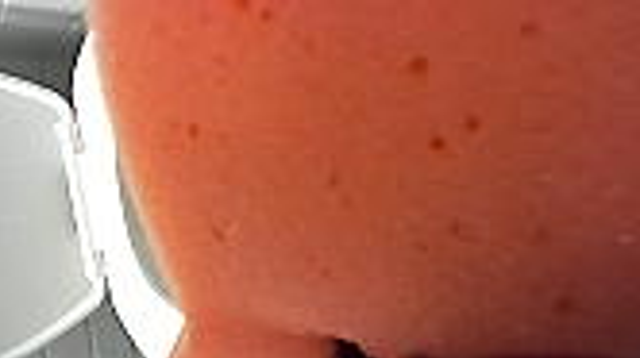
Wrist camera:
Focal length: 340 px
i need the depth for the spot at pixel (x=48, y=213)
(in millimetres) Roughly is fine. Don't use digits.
four hundred twenty-one millimetres
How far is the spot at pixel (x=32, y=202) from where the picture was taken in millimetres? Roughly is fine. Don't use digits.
four hundred eighteen millimetres
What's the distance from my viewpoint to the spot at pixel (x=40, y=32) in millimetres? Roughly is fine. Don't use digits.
six hundred forty millimetres
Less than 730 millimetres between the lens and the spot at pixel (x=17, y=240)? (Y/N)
Y
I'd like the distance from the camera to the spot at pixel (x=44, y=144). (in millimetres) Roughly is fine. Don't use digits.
four hundred twenty-eight millimetres
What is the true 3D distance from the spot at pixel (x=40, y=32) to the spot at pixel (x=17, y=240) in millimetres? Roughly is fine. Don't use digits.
four hundred fifty-eight millimetres
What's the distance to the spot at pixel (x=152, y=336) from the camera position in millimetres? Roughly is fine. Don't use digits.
three hundred fifty-eight millimetres
